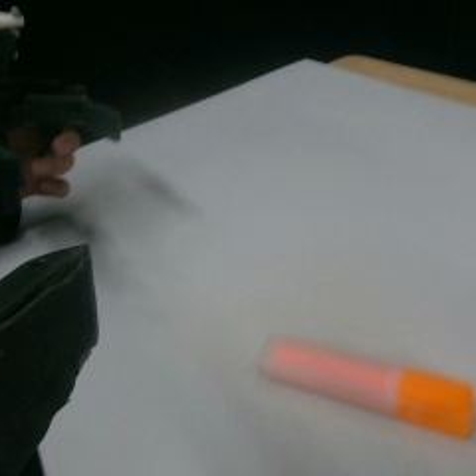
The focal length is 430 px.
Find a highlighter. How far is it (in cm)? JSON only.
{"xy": [367, 387], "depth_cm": 22.4}
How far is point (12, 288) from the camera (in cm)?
6.9
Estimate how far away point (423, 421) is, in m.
0.213
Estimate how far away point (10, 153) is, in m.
0.271
